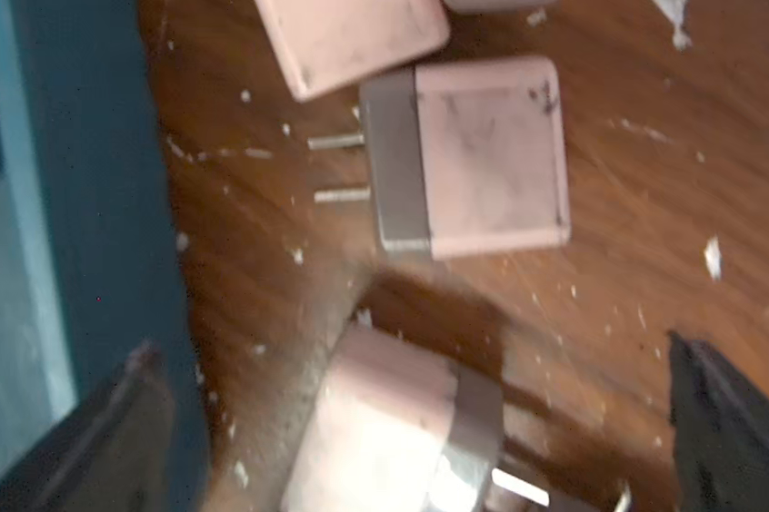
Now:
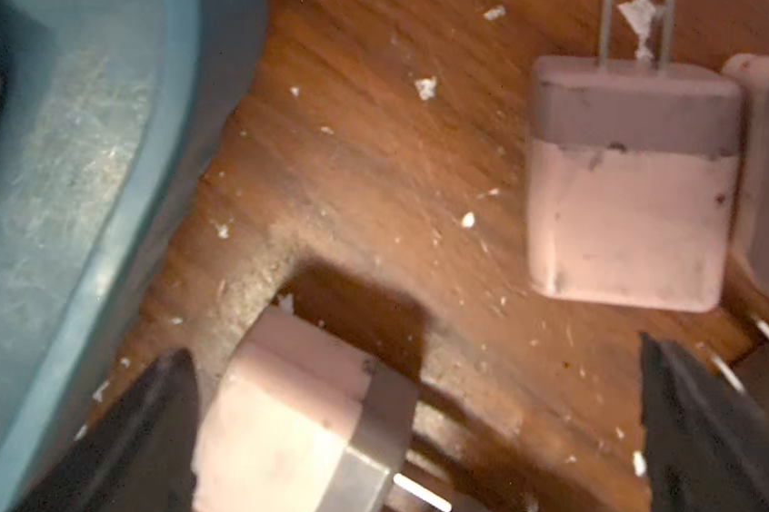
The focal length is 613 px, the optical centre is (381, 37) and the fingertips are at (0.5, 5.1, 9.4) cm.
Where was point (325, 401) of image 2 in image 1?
[419, 403]
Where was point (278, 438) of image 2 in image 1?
[377, 446]
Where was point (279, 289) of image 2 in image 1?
[356, 305]
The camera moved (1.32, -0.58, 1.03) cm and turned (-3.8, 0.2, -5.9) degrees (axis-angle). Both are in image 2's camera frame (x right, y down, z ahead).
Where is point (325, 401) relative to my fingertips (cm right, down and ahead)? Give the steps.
Match in image 1: (419, 403)
Lens distortion: small
Corrected for the turn = (419, 403) rotated by (3.8, -0.2, 5.9) degrees = (381, 352)
Disparity in x = 381 - 325 = 56 px
Pixels from centre = 381 - 381 = 0 px
Depth = (focal length × move right - pixels from centre × move ahead) / disparity = (613 × 1.32 - 0 × 1.03) / 56 = (809.16 - 0) / 56 = 809.16 / 56 = 14.4 cm
Right of the camera ≈ -1.3 cm
Down from the camera ≈ 8.0 cm
From the fingertips = (right, down, depth) - fingertips = (-1.3, 8.0, 14.4) - (0.5, 5.1, 9.4) = (-1.8, 2.9, 5.0) cm
Would the fingertips close on that exact spot? no
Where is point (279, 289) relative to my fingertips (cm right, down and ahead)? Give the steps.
Match in image 1: (356, 305)
Lens distortion: small
Corrected for the turn = (356, 305) rotated by (3.8, -0.2, 5.9) degrees = (330, 254)
Disparity in x = 330 - 279 = 51 px
Pixels from centre = 330 - 381 = -51 px
Depth = (focal length × move right - pixels from centre × move ahead) / disparity = (613 × 1.32 - (-51) × 1.03) / 51 = (809.16 - (-52.53)) / 51 = 861.69 / 51 = 16.9 cm
Right of the camera ≈ -2.8 cm
Down from the camera ≈ 6.5 cm
From the fingertips = (right, down, depth) - fingertips = (-2.8, 6.5, 16.9) - (0.5, 5.1, 9.4) = (-3.3, 1.4, 7.5) cm
Would the fingertips close on that exact spot? no
